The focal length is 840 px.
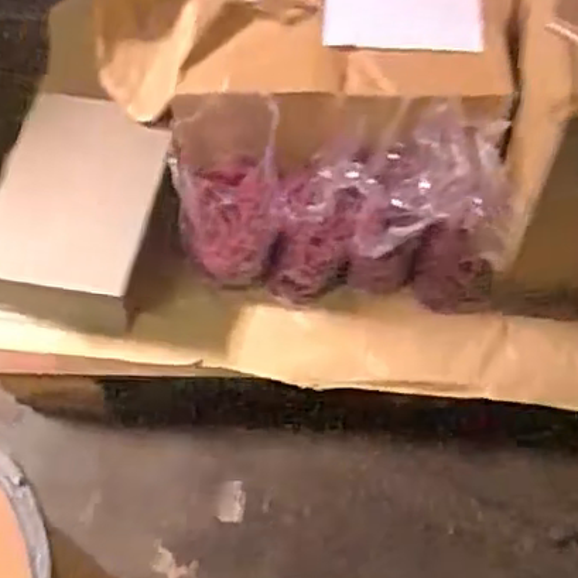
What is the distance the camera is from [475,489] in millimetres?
1154

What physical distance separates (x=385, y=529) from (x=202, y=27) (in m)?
0.734

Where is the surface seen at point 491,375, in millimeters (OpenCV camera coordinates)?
(260, 110, 1077)

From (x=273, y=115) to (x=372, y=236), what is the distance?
0.646ft

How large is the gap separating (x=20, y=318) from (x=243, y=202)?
359mm

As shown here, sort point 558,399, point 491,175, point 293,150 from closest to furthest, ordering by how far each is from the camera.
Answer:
point 491,175, point 558,399, point 293,150

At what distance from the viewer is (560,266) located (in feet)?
3.331

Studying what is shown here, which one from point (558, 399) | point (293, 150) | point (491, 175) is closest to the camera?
point (491, 175)

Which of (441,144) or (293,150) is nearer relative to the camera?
(441,144)

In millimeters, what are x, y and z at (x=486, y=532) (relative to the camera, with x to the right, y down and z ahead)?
(267, 326, 1131)

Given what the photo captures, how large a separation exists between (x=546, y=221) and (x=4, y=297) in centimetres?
82.2

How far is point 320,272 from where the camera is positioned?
1112mm

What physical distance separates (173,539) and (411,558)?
333 mm

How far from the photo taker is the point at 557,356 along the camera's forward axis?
3.511 ft

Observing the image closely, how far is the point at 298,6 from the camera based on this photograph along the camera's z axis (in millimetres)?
1148

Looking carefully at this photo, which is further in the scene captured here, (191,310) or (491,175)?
(191,310)

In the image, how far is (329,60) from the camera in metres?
1.141

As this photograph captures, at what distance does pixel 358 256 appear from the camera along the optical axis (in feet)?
3.540

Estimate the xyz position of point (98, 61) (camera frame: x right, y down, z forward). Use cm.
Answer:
(-26.7, -31.9, 117.1)

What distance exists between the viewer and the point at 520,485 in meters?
1.152

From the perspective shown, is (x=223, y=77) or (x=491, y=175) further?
(x=223, y=77)

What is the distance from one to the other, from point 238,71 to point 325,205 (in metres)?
0.251

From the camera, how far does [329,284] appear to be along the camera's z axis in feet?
3.711
